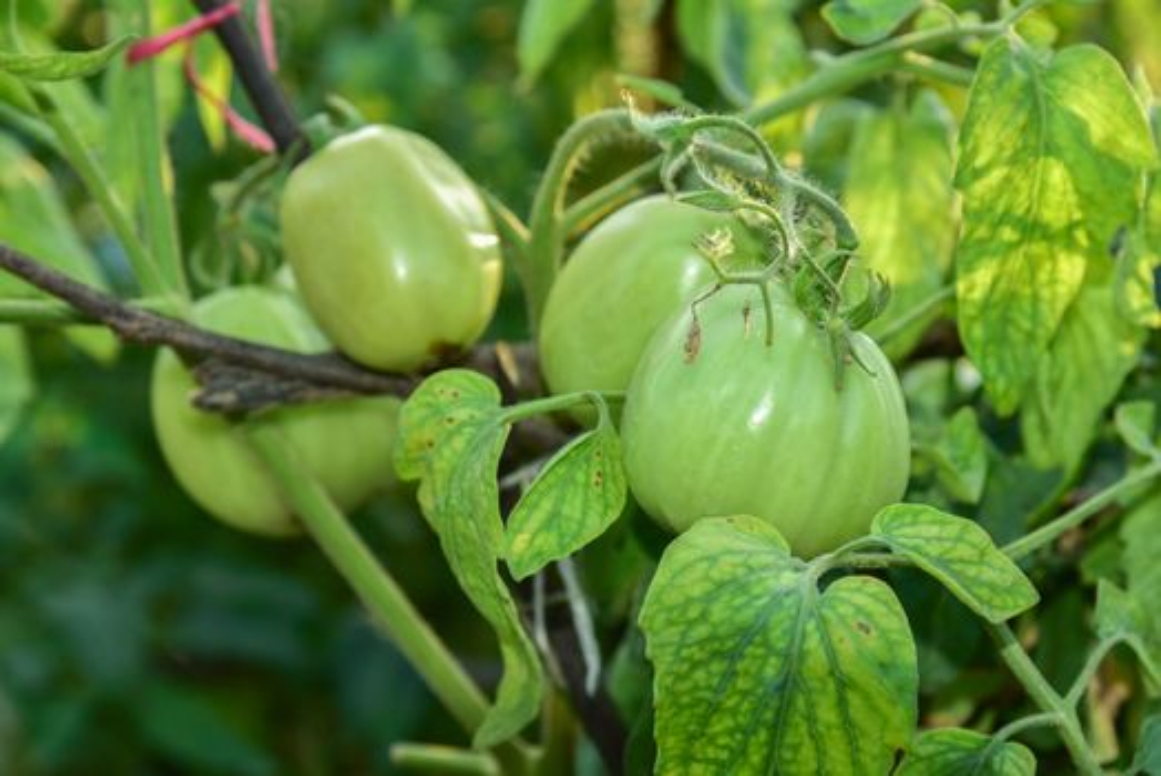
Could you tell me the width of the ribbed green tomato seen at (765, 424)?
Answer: approximately 6 cm
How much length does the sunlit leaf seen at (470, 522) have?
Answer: approximately 8 cm
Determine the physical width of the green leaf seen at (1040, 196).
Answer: approximately 4 cm
